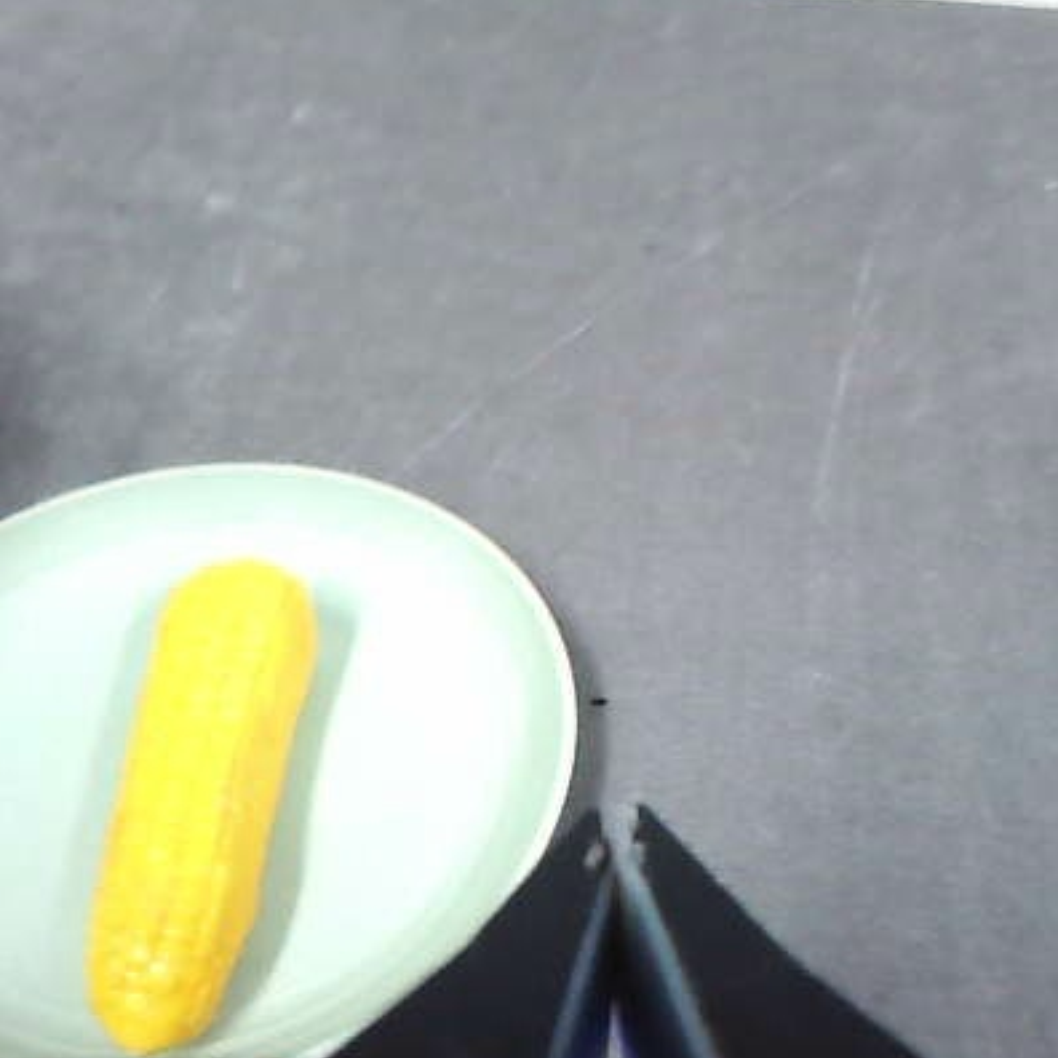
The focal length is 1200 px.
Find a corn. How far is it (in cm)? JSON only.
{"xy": [236, 629], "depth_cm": 31.5}
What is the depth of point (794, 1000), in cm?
8.9
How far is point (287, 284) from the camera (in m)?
0.488
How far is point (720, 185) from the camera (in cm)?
55.8
